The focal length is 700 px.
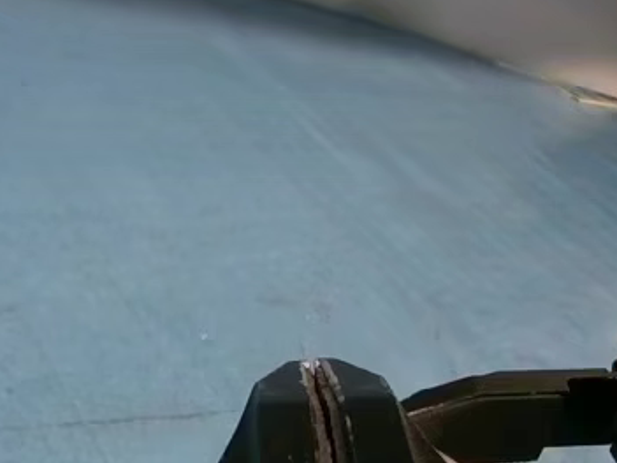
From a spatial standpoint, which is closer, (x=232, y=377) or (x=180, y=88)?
(x=232, y=377)

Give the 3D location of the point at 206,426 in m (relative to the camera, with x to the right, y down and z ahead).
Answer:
(-0.032, 0.061, 0.209)

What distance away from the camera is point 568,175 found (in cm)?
63.2

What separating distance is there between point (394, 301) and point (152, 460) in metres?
0.163

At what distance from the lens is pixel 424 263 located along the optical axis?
0.373 m

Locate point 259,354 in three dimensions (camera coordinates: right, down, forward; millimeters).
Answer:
(-18, 45, 247)

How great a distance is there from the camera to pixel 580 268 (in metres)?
0.476

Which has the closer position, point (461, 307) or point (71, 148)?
point (71, 148)

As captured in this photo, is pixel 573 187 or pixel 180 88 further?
pixel 573 187

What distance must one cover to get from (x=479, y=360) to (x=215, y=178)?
150mm

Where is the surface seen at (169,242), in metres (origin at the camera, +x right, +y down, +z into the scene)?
(-0.056, 0.005, 0.278)

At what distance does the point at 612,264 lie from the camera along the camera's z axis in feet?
1.676

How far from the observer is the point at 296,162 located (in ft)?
1.298

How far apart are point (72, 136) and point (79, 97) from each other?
4.0 centimetres

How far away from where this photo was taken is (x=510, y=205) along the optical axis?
0.506m

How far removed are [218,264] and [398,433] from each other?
0.210 m

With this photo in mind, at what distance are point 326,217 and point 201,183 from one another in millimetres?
70

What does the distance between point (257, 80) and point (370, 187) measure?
0.381 ft

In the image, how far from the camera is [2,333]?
20.0 centimetres

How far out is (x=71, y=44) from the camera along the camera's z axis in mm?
386

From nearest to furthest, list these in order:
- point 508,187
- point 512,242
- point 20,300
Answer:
1. point 20,300
2. point 512,242
3. point 508,187

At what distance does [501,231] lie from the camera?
1.508 ft

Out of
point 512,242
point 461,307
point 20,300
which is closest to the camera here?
point 20,300
